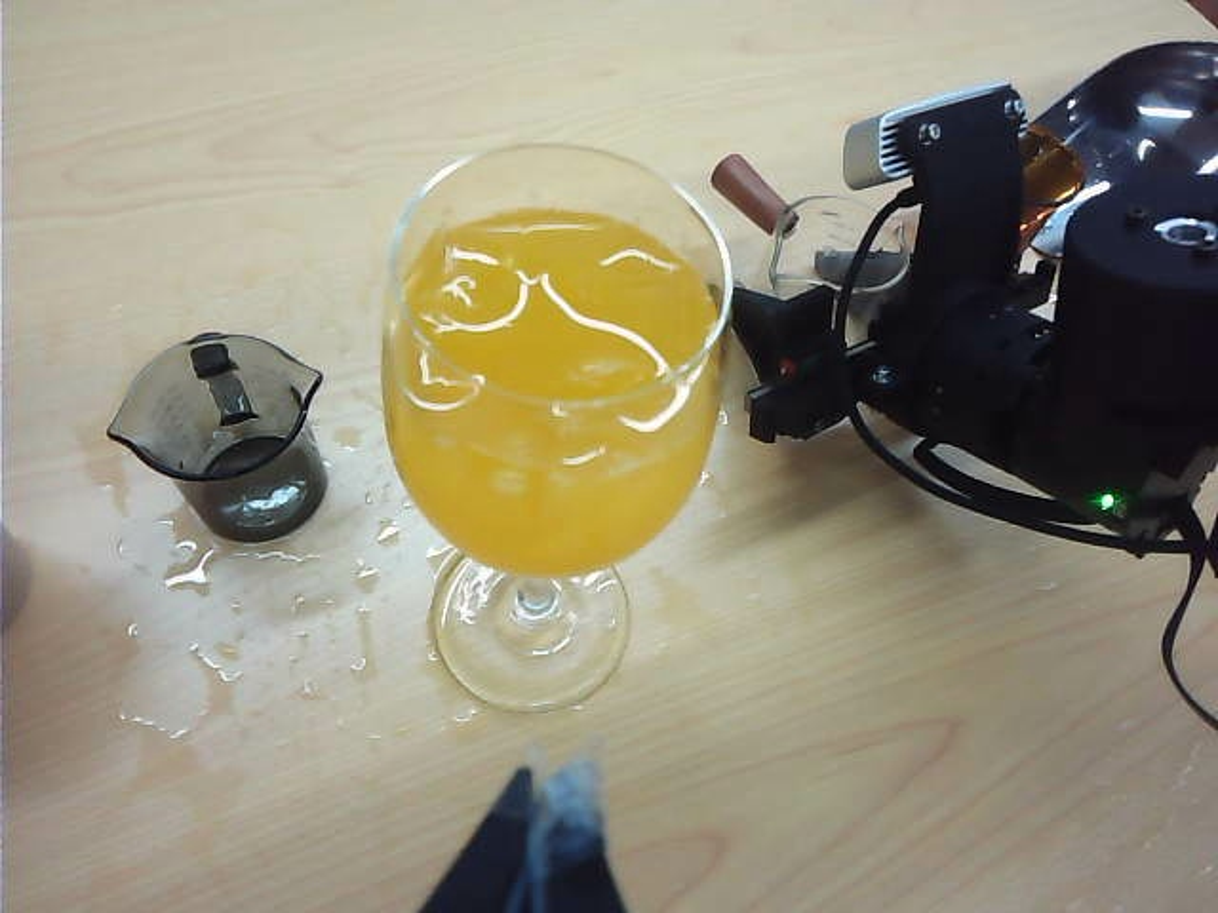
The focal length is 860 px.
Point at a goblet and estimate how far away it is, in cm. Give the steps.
Position in the image: (552, 381)
Edge pixels: (384, 413), (710, 445)
Size in the image = √((710 - 384)² + (445 - 413)²) = 328 px
Real size ≈ 7.1 cm
Depth = focal length × real size / size in the image = 860 × 7.1 / 328 = 18.6 cm
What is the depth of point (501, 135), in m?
0.46
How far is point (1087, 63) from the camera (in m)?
0.56
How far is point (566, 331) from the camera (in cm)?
18.2
